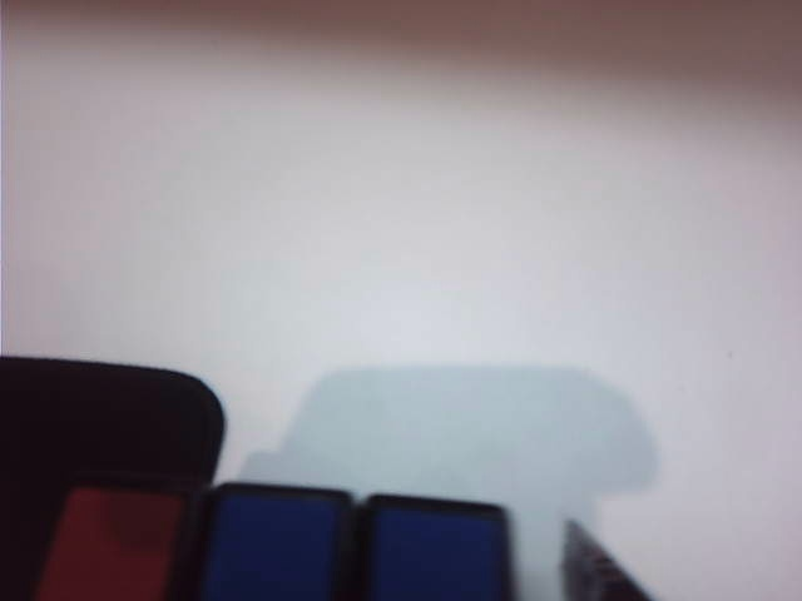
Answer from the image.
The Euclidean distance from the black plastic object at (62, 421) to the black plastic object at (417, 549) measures 10.6 cm.
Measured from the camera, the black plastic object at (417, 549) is 7.3 cm away.
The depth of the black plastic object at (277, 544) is 7.3 cm.
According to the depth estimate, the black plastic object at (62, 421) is 13.7 cm from the camera.
